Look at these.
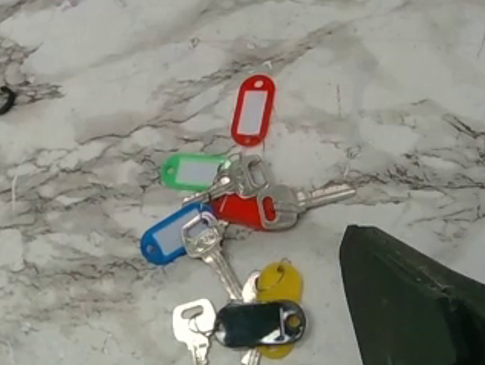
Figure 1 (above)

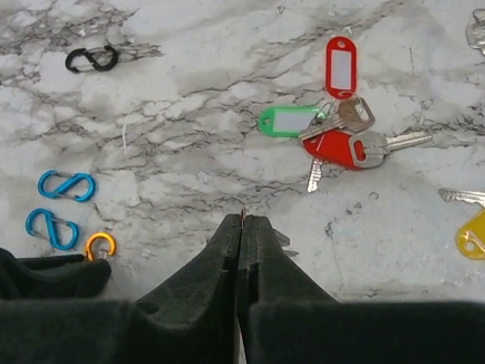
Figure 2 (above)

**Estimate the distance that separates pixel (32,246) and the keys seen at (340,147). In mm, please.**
About 250 millimetres apart.

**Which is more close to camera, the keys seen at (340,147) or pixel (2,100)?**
The keys seen at (340,147) are nearer.

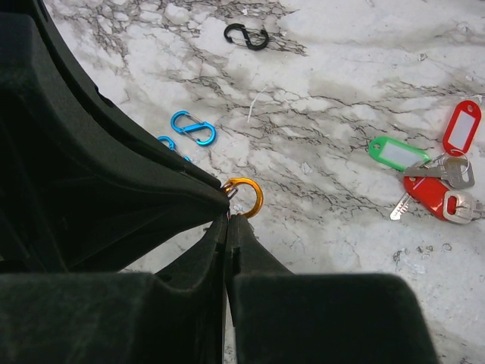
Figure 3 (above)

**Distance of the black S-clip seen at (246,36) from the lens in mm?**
It's roughly 307 millimetres from the lens.

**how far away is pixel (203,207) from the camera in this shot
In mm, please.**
I'd estimate 144 millimetres.

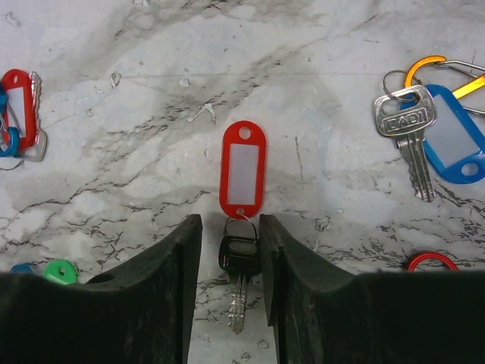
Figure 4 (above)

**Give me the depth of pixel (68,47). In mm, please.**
The depth is 171 millimetres.

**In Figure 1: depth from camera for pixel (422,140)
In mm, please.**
Close to 329 millimetres.

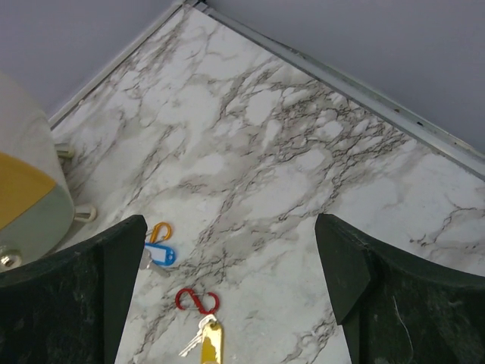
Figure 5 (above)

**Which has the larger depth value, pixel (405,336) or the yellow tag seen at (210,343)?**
Farther: the yellow tag seen at (210,343)

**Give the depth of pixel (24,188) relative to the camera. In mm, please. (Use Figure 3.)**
Roughly 70 millimetres.

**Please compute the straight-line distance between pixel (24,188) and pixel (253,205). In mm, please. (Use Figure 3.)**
Best guess: 201 millimetres.

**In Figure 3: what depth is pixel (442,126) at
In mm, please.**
243 millimetres.

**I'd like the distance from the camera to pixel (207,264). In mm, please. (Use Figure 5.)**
Close to 330 millimetres.

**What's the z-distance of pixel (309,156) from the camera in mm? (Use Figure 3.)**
Around 261 millimetres.

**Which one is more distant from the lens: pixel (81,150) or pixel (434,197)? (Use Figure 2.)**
Pixel (81,150) is further.

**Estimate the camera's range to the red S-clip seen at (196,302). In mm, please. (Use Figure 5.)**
Estimated at 312 millimetres.

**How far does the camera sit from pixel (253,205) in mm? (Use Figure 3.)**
The depth is 261 millimetres.

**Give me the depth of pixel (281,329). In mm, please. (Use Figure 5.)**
Roughly 283 millimetres from the viewpoint.

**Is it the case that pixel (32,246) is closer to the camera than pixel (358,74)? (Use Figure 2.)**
nope

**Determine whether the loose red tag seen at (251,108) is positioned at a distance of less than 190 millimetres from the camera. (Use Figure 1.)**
nope

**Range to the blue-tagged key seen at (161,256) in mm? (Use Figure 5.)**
Approximately 346 millimetres.

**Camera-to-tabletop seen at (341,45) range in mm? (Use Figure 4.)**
The tabletop seen at (341,45) sits about 142 millimetres away.

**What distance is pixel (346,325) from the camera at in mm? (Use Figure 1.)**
Somewhere near 305 millimetres.

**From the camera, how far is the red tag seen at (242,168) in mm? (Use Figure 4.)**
153 millimetres, roughly.

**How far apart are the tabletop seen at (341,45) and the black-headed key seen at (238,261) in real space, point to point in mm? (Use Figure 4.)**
Best guess: 118 millimetres.

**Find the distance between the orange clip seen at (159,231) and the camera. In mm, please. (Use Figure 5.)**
362 millimetres from the camera.

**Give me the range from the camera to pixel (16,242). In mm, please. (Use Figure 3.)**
I'd say 70 millimetres.

